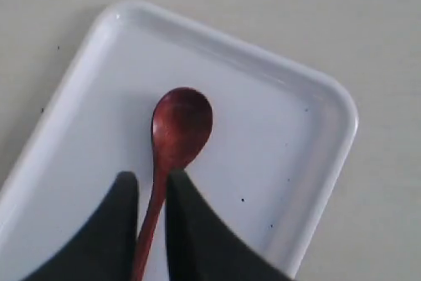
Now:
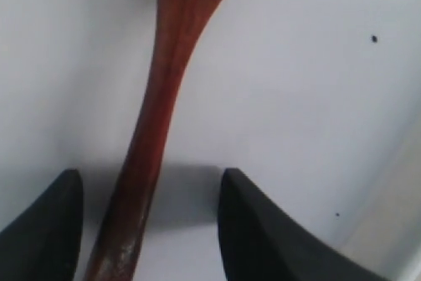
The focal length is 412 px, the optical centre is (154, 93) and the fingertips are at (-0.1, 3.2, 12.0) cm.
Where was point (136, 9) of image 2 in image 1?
[146, 178]
